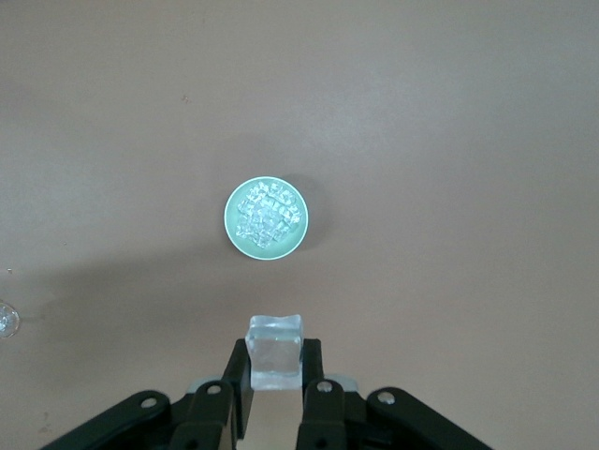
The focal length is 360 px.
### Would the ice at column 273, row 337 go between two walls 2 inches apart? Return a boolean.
true

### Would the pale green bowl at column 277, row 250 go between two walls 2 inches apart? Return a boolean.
false

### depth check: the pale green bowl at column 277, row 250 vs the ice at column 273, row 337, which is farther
the pale green bowl

